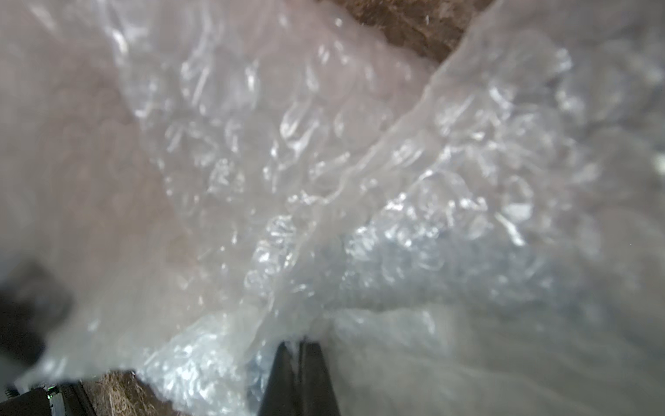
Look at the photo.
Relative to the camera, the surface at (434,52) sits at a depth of 12.2cm.
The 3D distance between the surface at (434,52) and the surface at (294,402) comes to 12.5cm.
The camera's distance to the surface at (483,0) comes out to 11.4cm.
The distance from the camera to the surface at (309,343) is 8.9cm.
